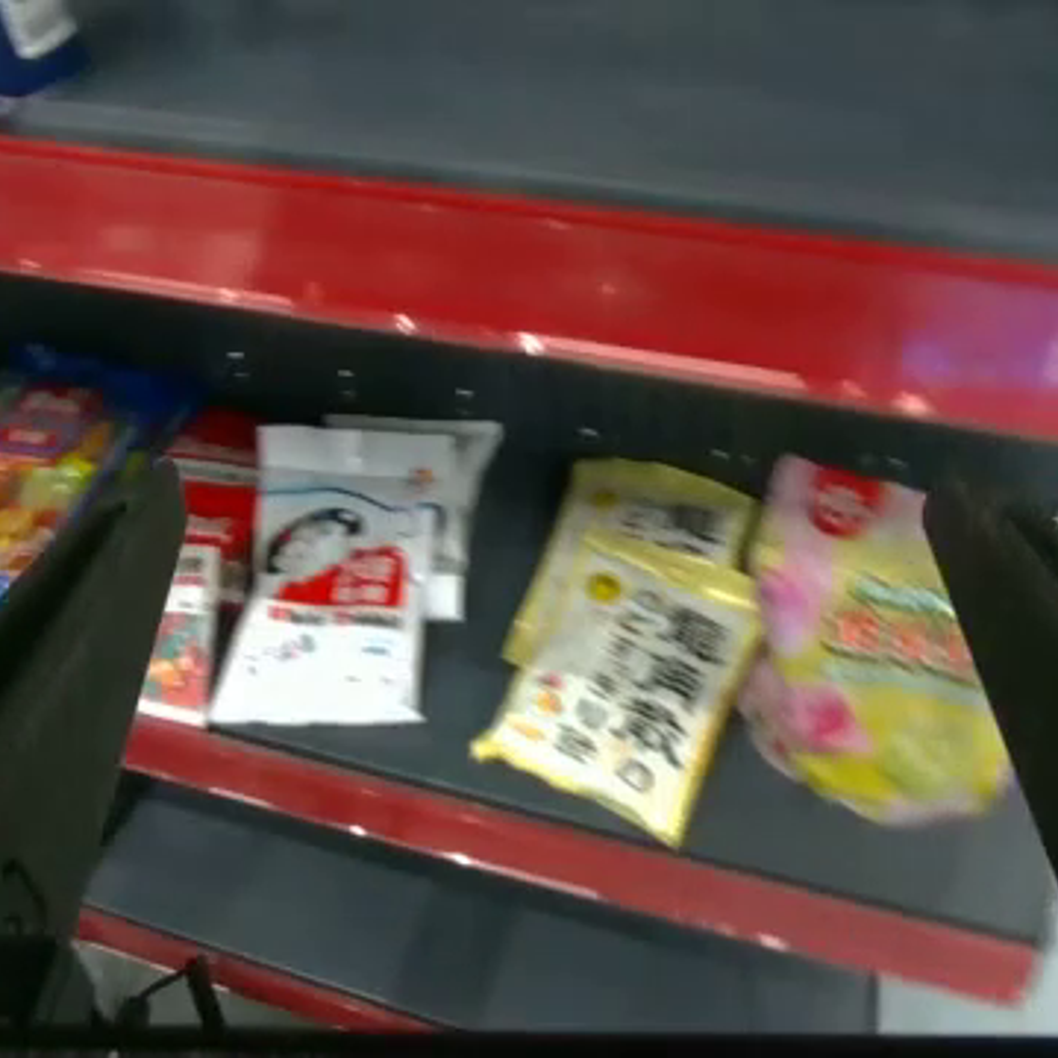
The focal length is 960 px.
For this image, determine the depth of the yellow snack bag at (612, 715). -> Its depth is about 58.9 cm.
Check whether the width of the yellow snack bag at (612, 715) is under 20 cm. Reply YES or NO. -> YES
